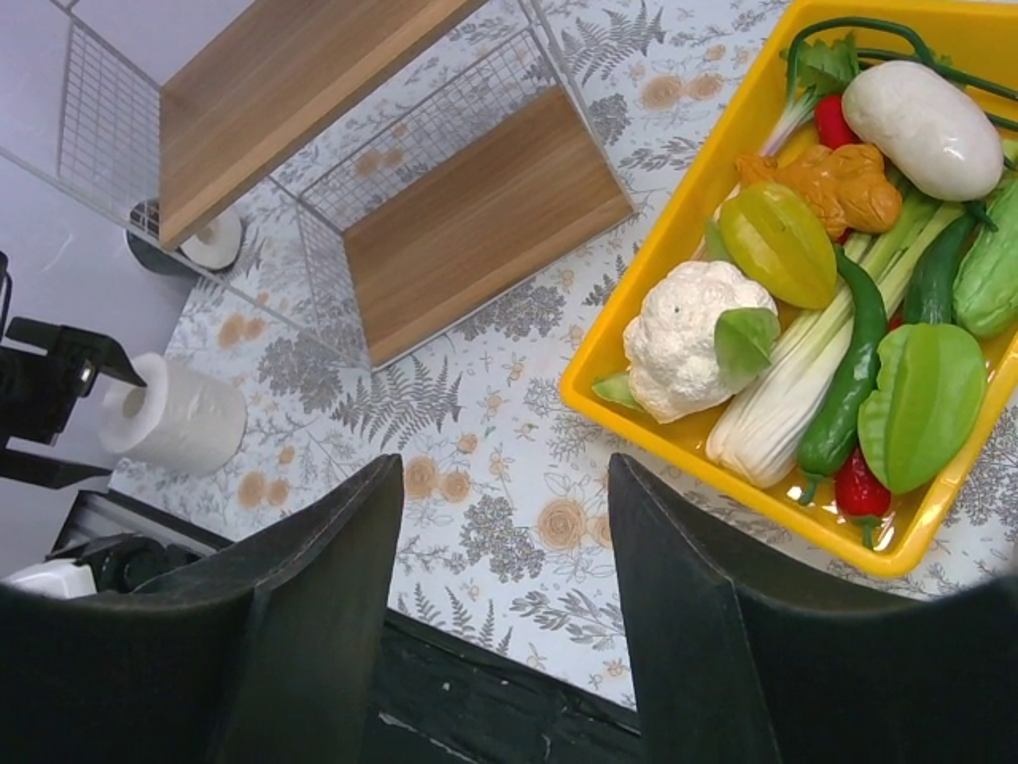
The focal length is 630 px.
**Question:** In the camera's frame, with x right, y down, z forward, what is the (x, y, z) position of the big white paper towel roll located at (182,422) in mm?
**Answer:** -333, 34, 632

